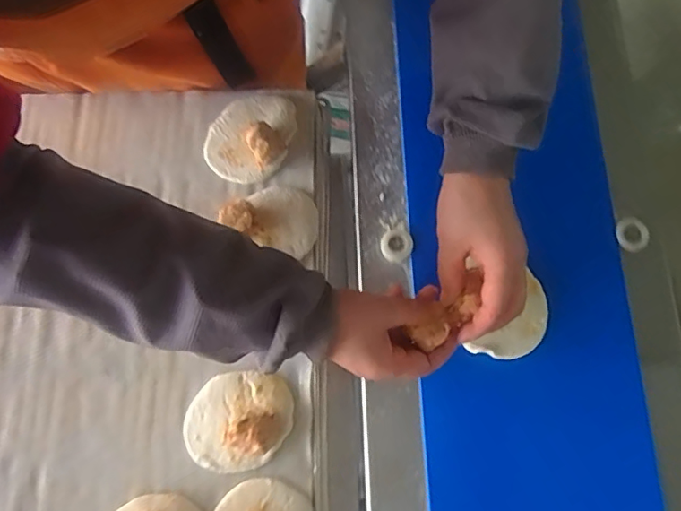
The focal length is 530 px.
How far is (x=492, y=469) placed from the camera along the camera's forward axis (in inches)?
19.59

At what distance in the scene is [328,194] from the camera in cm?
55.2

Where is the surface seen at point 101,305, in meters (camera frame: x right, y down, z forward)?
(-0.160, 0.033, 0.354)

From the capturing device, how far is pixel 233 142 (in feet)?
1.849

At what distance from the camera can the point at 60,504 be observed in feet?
1.615

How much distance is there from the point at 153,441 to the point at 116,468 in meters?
0.040

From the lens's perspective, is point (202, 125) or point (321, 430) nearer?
point (321, 430)

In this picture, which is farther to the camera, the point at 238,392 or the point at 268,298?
the point at 238,392

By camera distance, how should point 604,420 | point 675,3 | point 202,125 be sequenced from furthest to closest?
point 675,3 > point 202,125 > point 604,420

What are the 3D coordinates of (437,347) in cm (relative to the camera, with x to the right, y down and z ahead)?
(7.9, 7.4, 42.9)

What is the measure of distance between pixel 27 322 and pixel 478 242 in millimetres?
440

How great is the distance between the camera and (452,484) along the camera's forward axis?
0.501m

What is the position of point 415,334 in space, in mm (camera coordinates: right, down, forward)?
(60, 64, 425)

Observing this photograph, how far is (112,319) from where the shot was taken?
365mm

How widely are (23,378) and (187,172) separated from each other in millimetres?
259

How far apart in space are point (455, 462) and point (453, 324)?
0.537 feet

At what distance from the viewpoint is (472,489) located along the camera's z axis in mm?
498

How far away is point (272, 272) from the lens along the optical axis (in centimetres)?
39.0

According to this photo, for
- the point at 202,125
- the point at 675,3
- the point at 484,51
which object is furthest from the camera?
the point at 675,3

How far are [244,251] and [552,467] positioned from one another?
1.118 ft

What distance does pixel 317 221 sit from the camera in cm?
54.2

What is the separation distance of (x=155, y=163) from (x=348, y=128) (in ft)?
0.681

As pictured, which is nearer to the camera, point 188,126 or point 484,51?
point 484,51
